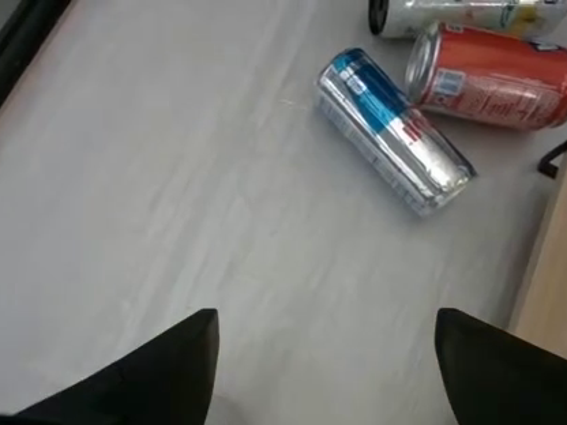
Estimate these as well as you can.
displacement to the red can @ column 487, row 76, fingertip origin, gripper axes
Answer in inches. Just the number. Count left and down and forward as positive.

(-5.4, -2.6, 9.6)

